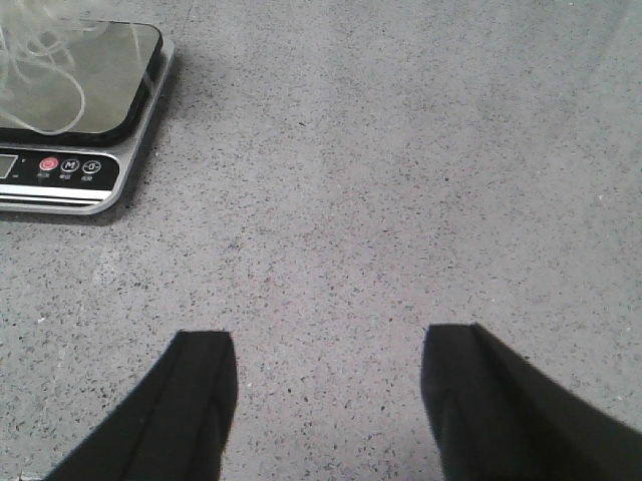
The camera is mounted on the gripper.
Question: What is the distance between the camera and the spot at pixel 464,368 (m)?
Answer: 0.092 metres or so.

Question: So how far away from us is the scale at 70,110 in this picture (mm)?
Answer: About 354 millimetres.

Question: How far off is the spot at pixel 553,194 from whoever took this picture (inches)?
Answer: That's 14.8 inches.

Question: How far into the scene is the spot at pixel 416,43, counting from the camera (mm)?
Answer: About 497 millimetres.

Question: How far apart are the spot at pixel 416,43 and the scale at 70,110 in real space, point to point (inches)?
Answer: approx 12.8 inches

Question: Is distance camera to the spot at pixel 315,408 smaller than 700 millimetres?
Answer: yes

